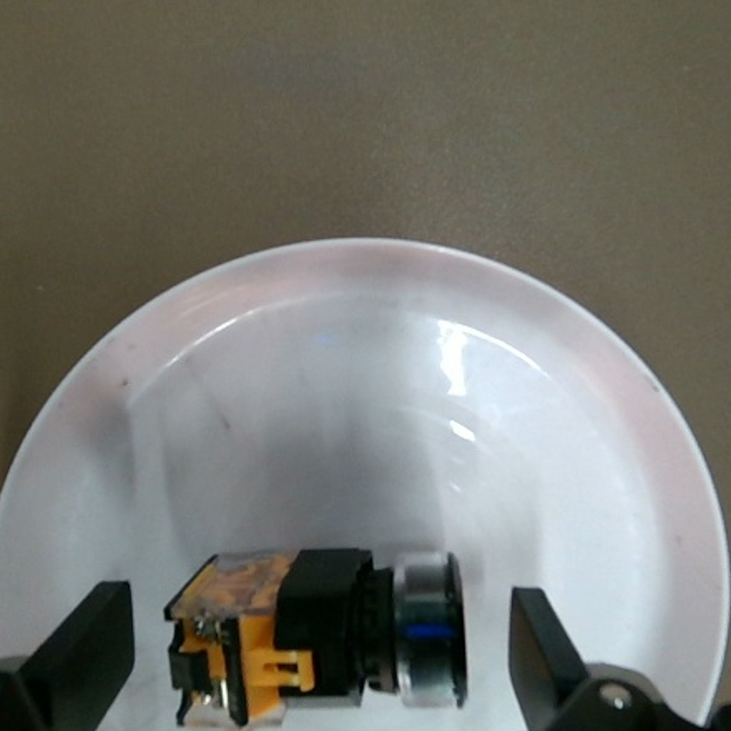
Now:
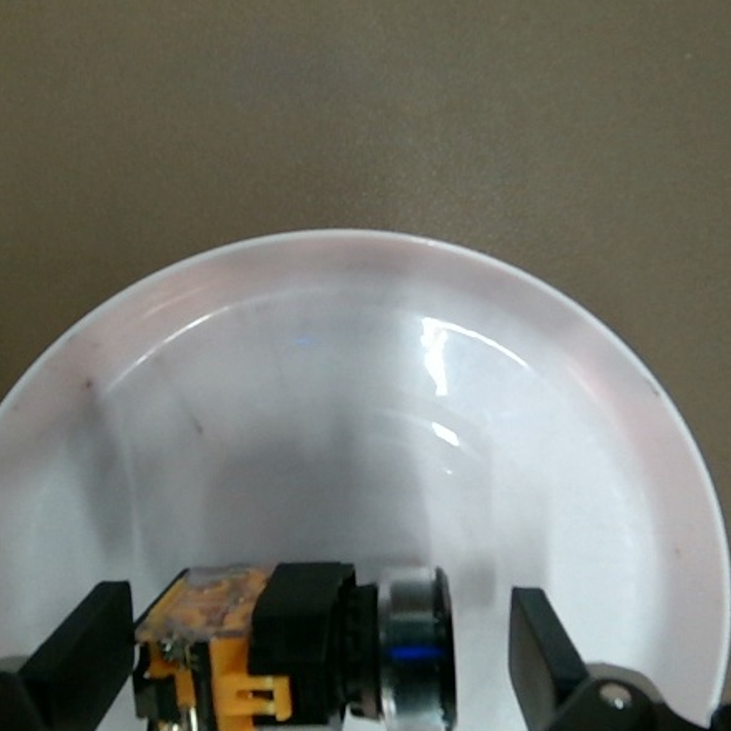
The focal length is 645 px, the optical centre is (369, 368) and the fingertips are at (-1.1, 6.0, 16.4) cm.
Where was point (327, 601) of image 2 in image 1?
[346, 584]
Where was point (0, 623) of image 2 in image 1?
[46, 605]
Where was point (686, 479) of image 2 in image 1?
[687, 471]
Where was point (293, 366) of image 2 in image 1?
[314, 365]
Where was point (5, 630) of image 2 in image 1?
[50, 611]
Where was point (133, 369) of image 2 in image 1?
[166, 369]
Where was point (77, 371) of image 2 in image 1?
[115, 371]
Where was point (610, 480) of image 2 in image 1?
[614, 472]
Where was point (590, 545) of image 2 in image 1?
[595, 534]
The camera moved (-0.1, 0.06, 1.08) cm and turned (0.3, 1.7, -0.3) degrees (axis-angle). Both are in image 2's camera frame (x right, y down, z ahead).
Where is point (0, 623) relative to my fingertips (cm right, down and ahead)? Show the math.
Same point in image 1: (46, 605)
Lens distortion: small
Without the rotation = (46, 605) rotated by (-0.3, -1.7, 0.3) degrees = (20, 611)
Parallax in x = 20 - 0 = 20 px
Pixels from centre = 20 - 369 = -349 px
Depth = (focal length * move right - pixels from centre * move ahead) / parallax = (645 * (-0.1) - (-349) * 1.08) / 20 = (-64.5 - (-376.92)) / 20 = 312.42 / 20 = 15.6 cm
Right of the camera ~ -9.0 cm
Down from the camera ~ 6.3 cm
From the fingertips = (right, down, depth) - fingertips = (-9.0, 6.3, 15.6) - (-1.1, 6.0, 16.4) = (-7.9, 0.3, -0.8) cm
Would closing now pinch that exact spot? no
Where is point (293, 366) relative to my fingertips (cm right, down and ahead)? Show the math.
Same point in image 1: (314, 365)
Lens distortion: small
Without the rotation = (314, 365) rotated by (-0.3, -1.7, 0.3) degrees = (295, 368)
Parallax in x = 295 - 293 = 2 px, too small to triangulate
Estimated depth ~ 15.8 cm
Right of the camera = (x - centre x) * depth / focal length = (293 - 369) * 15.8 / 645 = -1.9 cm
Down from the camera = (y - centre y) * depth / focal length = (366 - 368) * 15.8 / 645 = 0.0 cm
From the fingertips = (right, down, depth) - fingertips = (-1.9, 0.0, 15.8) - (-1.1, 6.0, 16.4) = (-0.8, -6.0, -0.6) cm
Would closing now pinch that exact spot? no
